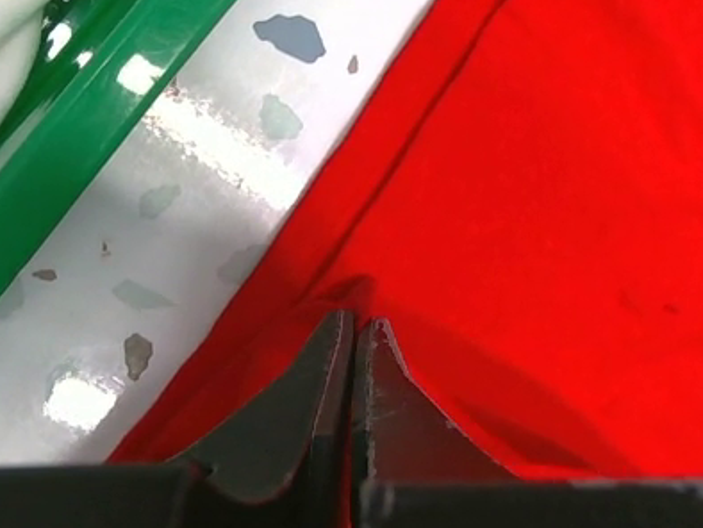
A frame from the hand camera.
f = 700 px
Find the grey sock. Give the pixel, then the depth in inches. Not found
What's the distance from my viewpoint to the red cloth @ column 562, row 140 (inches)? 8.7
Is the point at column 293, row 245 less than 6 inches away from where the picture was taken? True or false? False
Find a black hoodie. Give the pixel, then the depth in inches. Not visible
